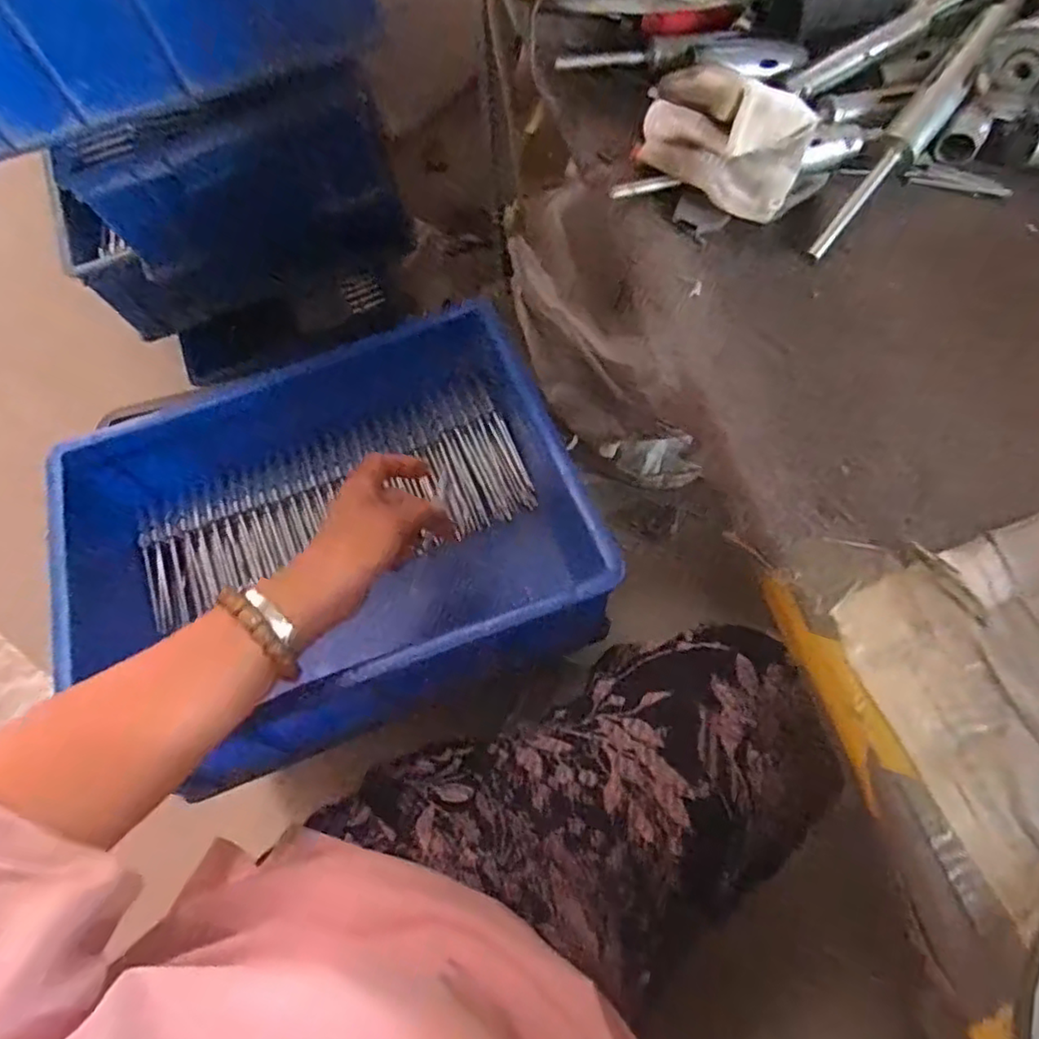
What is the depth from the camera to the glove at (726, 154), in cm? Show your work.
Opposite edges: (644, 114), (799, 174)
True size across the view ≈ 8.7 cm
Apparent size = √((799 − 644)² + (174 − 114)²) = 166 px
Focal length ≈ 650 px
Depth = focal length × true size / apparent size = 650 × 8.7 / 166 = 34.1 cm
